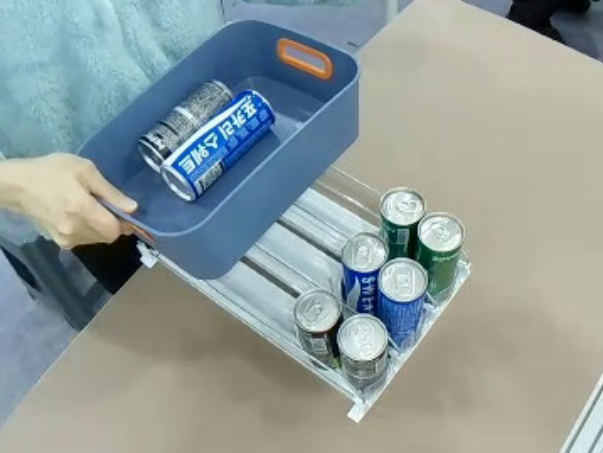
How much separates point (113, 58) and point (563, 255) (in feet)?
2.099

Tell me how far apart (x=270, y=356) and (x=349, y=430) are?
13.7 centimetres

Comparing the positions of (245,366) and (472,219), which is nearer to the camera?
(245,366)

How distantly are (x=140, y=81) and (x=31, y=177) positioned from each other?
0.784ft

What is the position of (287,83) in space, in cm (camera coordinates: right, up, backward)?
(-1.8, 17.4, -72.4)

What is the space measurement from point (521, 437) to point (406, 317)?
0.678 ft

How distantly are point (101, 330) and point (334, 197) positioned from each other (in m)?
0.372

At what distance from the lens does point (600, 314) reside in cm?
71.9

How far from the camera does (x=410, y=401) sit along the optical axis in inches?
27.09

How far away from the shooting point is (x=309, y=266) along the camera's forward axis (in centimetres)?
79.8

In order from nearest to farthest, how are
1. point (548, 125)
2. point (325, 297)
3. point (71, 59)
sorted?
point (325, 297), point (71, 59), point (548, 125)

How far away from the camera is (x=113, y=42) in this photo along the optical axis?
0.701m

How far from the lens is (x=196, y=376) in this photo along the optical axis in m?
0.734

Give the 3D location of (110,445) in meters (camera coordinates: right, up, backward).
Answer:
(-0.242, -0.267, -0.695)

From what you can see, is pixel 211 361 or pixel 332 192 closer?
pixel 211 361

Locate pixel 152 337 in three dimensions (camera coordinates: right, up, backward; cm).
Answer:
(-19.7, -14.3, -76.9)

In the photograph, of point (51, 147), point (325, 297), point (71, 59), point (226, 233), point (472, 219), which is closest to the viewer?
point (226, 233)

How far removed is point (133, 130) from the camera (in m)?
0.650

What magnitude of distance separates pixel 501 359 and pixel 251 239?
34.4 cm

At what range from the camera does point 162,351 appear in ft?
2.486

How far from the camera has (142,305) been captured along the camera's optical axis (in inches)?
31.42

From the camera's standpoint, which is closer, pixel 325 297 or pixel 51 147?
pixel 325 297

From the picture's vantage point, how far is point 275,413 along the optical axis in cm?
69.8
